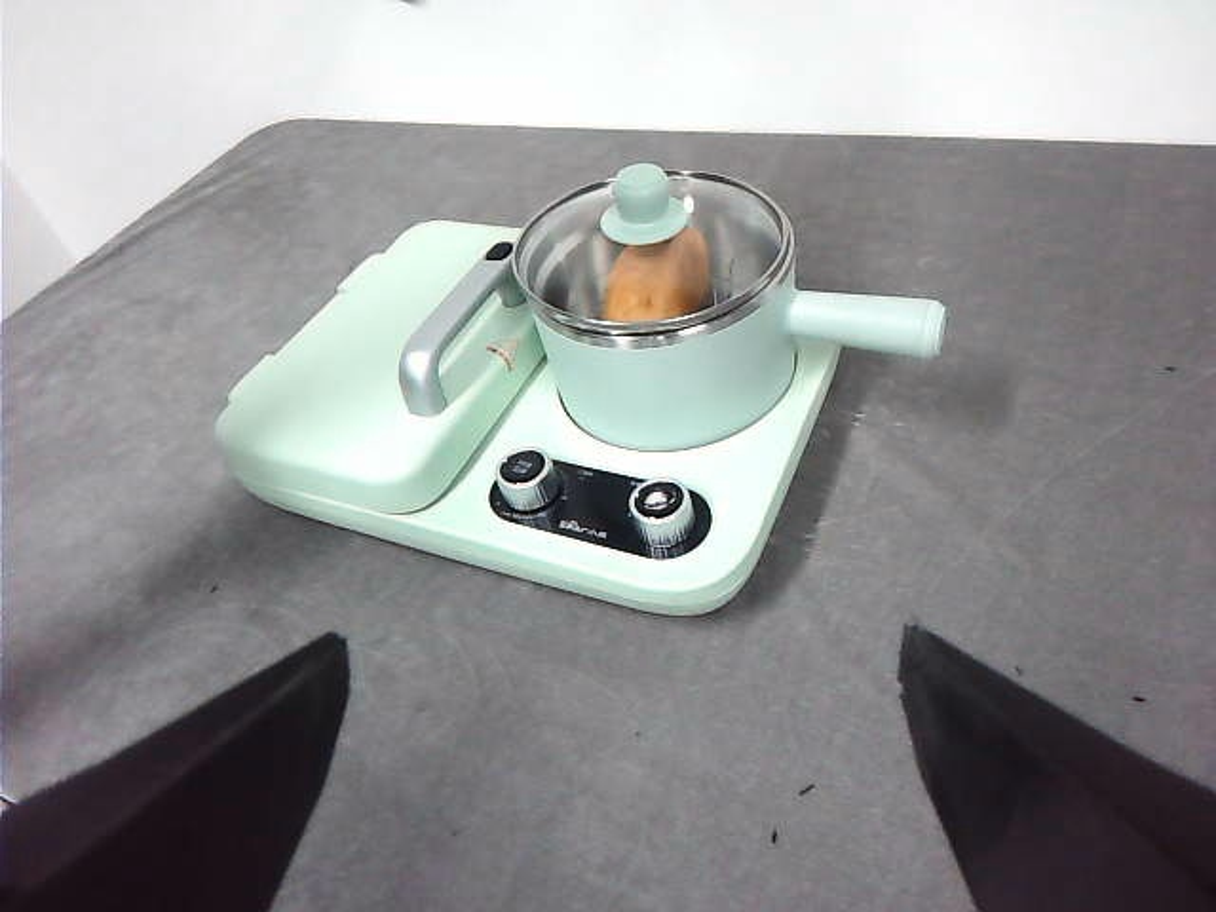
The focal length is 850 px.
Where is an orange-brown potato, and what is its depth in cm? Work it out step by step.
Location: (656, 280)
Opposite edges: (607, 285), (708, 268)
Size in pixels = √((708 − 607)² + (285 − 268)²) = 102 px
Physical size ≈ 5.8 cm
Depth = focal length × physical size ÷ size in pixels = 850 × 5.8 ÷ 102 = 48.3 cm
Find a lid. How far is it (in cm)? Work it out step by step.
Location: (567, 251)
Opposite edges: (515, 255), (792, 241)
Size in pixels = √((792 − 515)² + (255 − 241)²) = 277 px
Physical size ≈ 15.8 cm
Depth = focal length × physical size ÷ size in pixels = 850 × 15.8 ÷ 277 = 48.5 cm
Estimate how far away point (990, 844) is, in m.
0.10
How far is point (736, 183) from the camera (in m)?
0.51
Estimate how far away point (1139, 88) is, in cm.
69.4
